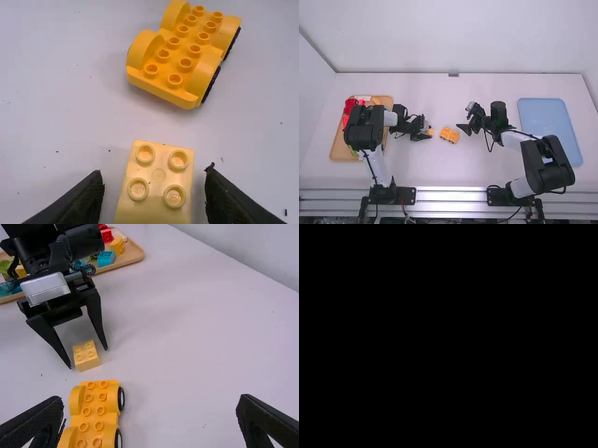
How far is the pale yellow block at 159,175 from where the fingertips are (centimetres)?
About 1.1 cm straight-line.
